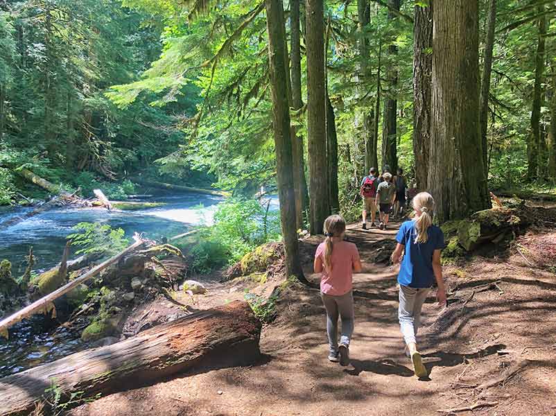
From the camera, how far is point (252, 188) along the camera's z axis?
16219mm

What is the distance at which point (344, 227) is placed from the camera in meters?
4.12

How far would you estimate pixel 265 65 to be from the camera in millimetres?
11242

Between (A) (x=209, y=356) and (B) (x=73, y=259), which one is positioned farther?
(B) (x=73, y=259)

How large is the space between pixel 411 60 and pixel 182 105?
30.7m

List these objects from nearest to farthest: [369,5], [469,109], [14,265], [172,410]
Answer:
[172,410]
[469,109]
[14,265]
[369,5]

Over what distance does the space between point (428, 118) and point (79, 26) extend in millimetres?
26732

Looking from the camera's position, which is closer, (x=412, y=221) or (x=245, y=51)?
(x=412, y=221)

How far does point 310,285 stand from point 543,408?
4667 mm

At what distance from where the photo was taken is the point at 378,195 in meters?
11.2

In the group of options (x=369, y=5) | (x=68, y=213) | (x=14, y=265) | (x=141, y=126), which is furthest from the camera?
(x=141, y=126)

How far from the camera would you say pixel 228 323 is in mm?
4426

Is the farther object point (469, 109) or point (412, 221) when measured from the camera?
point (469, 109)

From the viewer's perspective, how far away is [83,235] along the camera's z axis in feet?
35.4

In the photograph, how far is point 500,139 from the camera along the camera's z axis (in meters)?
17.2

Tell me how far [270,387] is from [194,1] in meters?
7.53

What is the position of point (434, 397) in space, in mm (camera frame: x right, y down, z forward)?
(1383, 1677, 3359)

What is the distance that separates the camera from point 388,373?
4055 mm

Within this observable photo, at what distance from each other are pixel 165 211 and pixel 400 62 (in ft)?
50.3

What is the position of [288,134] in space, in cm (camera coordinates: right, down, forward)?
(19, -132, 680)

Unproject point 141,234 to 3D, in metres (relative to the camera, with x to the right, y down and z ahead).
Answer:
(-4.42, 0.86, 12.27)

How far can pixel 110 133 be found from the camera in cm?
3209

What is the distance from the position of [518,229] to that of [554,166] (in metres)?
10.6
